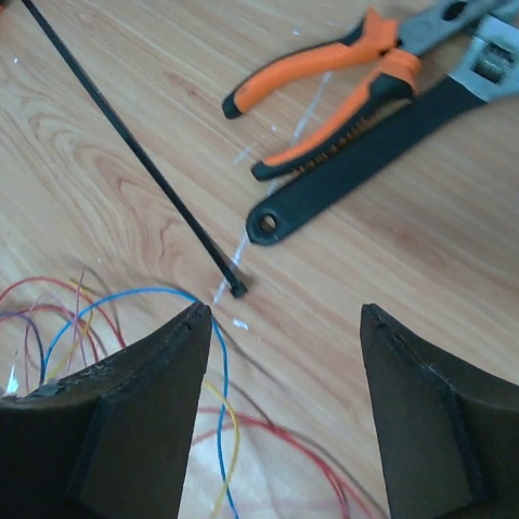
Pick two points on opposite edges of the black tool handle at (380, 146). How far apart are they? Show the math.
Actual size ≈ 13.1 cm
Endpoints: (248, 236), (467, 88)
Size in the image = sqrt((467 - 248)^2 + (236 - 88)^2) = 264 px
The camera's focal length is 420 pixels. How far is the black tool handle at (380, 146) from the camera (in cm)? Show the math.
Depth = focal length * actual size / size in the image = 420 * 13.1 / 264 = 20.8 cm
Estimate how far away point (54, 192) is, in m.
0.26
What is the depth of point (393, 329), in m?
0.11
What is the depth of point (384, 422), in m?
0.11
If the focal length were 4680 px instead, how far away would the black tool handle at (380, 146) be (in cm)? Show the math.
Depth = focal length * actual size / size in the image = 4680 * 13.1 / 264 = 232.2 cm
